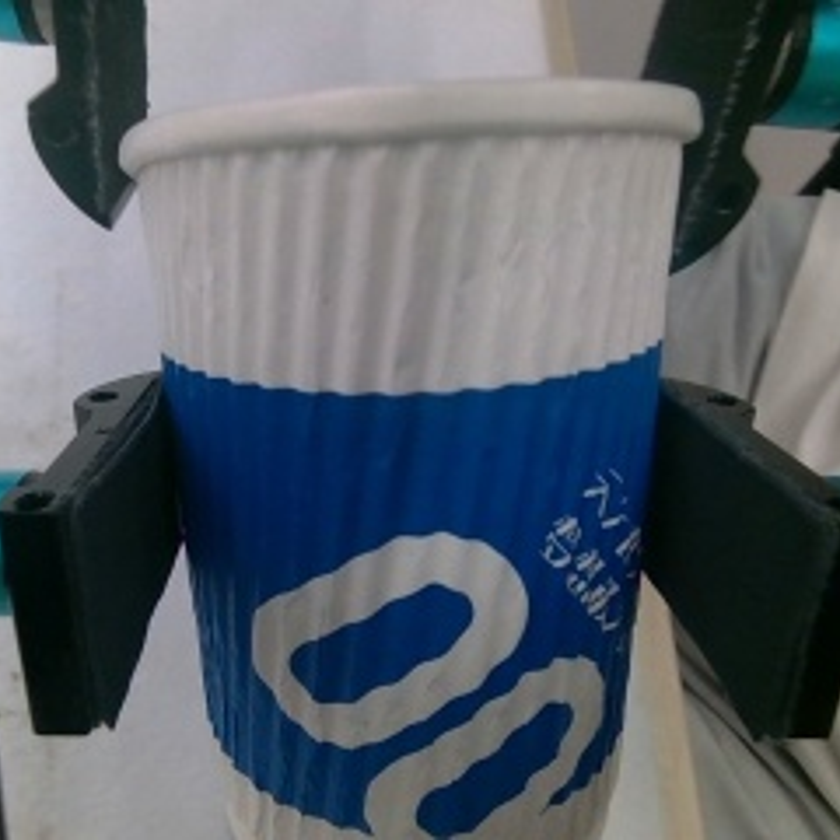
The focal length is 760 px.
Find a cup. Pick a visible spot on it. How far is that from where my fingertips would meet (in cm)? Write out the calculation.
Where the fingertips would meet: pixel (401, 469), depth ≈ 11.4 cm
Cup: pixel (411, 526), depth ≈ 7.0 cm
Forward = object depth - fingertip depth = 7.0 - 11.4 = -4.4 cm
Right of the fingertips ≈ -0.3 cm
Down from the fingertips ≈ 0.2 cm
Distance = sqrt(forward^2 + right^2 + down^2) = sqrt((-4.4)^2 + (-0.3)^2 + 0.2^2) = 4.4 cm
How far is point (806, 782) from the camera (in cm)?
25.8
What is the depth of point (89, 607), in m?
0.071
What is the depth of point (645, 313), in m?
0.074
